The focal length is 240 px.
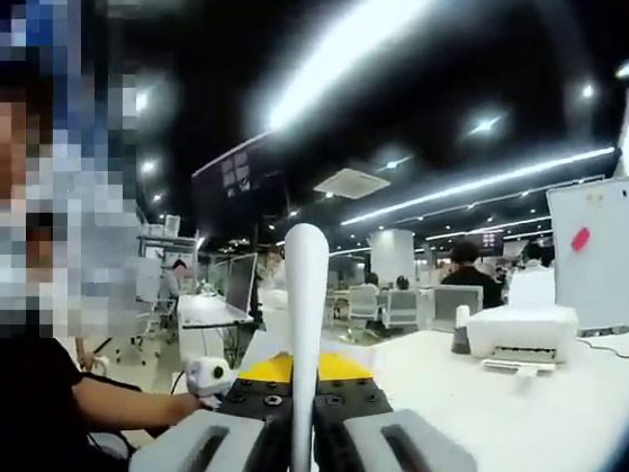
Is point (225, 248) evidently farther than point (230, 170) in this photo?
Yes

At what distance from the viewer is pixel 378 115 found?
243.3 cm

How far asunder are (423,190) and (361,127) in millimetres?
2083

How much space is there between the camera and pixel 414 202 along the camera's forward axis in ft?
14.40

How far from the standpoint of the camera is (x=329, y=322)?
4.42m

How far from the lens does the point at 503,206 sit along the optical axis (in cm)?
437.7

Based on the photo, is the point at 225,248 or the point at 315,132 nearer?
the point at 315,132

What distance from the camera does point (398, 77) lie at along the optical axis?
185.0 cm

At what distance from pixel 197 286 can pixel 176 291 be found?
0.79 m

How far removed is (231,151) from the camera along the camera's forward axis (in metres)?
0.94

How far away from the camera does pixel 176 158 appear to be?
2.98 meters

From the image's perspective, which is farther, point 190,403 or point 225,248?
point 225,248

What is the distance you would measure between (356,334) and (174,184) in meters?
4.11

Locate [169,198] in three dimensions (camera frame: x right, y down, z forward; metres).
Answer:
(-2.908, -0.791, 4.106)

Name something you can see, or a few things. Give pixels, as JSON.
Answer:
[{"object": "paper", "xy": [305, 313]}, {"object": "whiteboard", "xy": [607, 251]}, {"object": "white printer", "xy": [521, 332]}]

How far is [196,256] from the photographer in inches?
176.15

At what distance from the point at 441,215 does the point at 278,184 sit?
5490mm

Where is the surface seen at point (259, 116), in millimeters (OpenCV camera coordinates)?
(-616, -1382, 2435)
